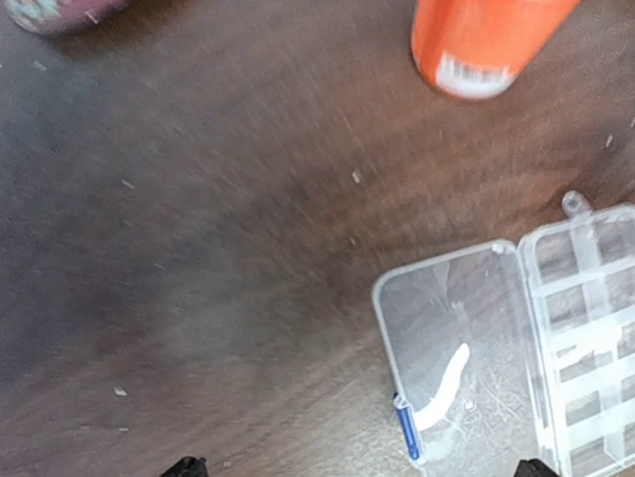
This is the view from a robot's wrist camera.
**Tell me the distance between the camera and the spot at x=162, y=37. (in cm) Just the number.**
19.7

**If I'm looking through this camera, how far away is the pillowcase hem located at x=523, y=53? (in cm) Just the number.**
No pillowcase hem visible.

**Which lies at the greater depth: the spot at x=418, y=342 or the spot at x=416, y=461?**
spot at x=418, y=342

**Locate any cells and estimate the distance from the camera (cm).**
x=598, y=336, 16.2 cm

